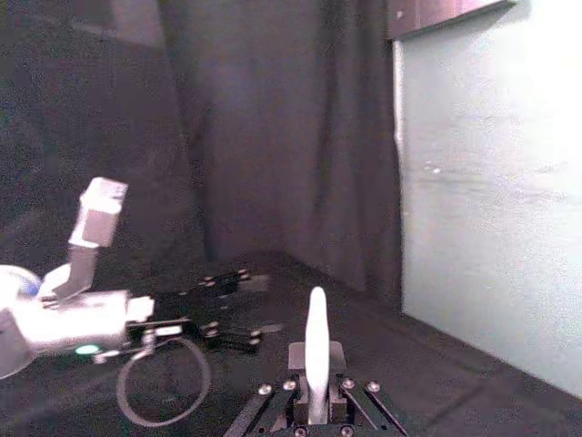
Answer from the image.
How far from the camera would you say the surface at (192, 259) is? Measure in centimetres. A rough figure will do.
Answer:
Around 84 cm
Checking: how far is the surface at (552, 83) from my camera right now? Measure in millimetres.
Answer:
Around 591 mm
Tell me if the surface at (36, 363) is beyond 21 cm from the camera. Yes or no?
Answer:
Yes
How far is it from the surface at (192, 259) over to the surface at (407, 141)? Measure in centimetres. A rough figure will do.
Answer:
Around 58 cm
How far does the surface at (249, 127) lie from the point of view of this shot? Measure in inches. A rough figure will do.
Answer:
Around 32 in
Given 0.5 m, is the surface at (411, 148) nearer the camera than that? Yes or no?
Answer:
No
